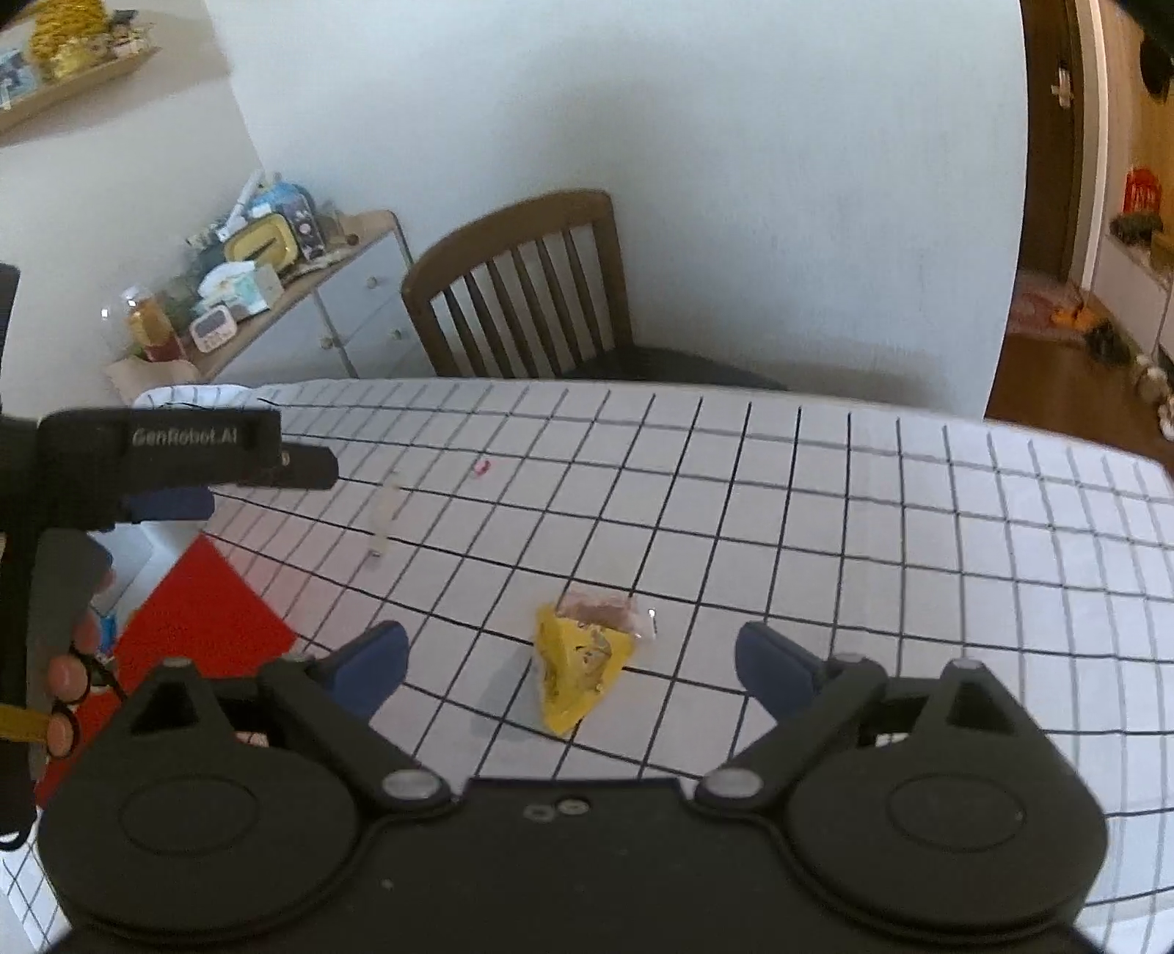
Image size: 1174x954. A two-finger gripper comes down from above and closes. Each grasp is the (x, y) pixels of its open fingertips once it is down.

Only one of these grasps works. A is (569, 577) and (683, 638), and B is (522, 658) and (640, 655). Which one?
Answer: B

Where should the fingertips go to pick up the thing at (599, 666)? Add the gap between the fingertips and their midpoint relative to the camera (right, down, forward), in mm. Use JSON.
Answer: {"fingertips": [[524, 641], [637, 652]], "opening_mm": 60, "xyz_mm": [0, 74, 270]}

